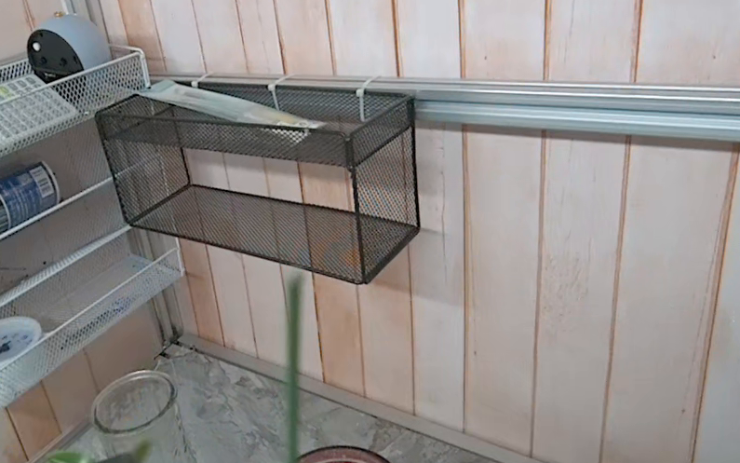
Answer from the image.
What depth does the camera see the point at (x=336, y=97) at?
Close to 61.8 cm.
Farther one, the point at (x=607, y=173) or the point at (x=142, y=22)?
The point at (x=142, y=22) is deeper.
Please determine how far apart the point at (x=336, y=97) and the point at (x=659, y=261) are.
About 32.7 cm apart.
i need the depth for the point at (x=289, y=96)
Looks like 64.2 cm.
